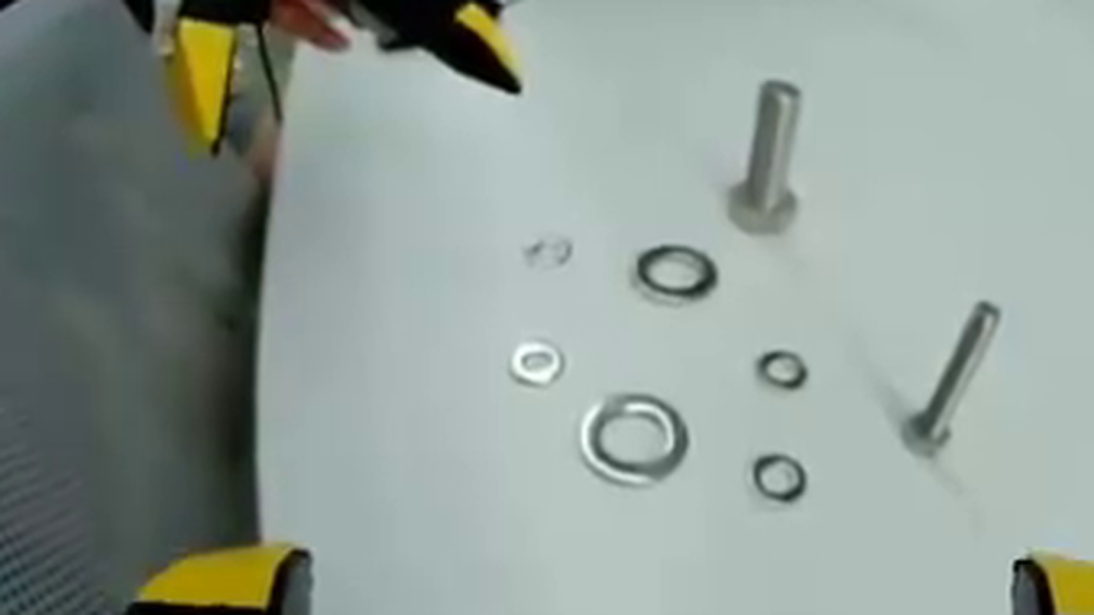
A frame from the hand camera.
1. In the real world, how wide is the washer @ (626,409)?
3.5 cm
